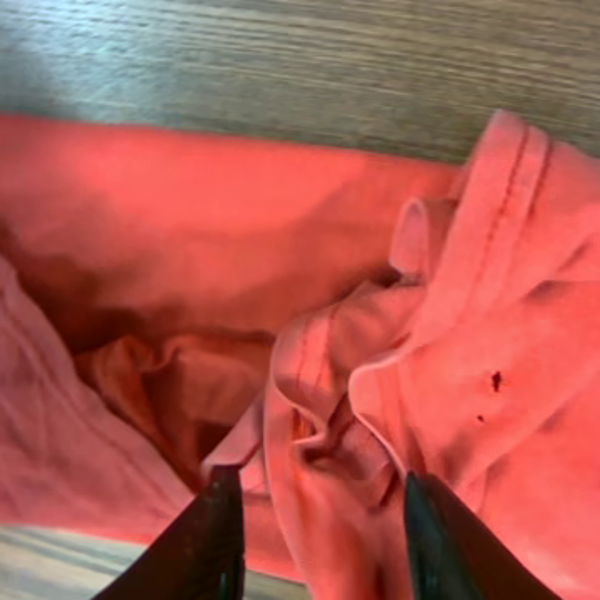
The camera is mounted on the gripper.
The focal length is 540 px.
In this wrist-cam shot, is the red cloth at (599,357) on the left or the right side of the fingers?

right

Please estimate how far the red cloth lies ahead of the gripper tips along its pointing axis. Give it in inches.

1.5 in

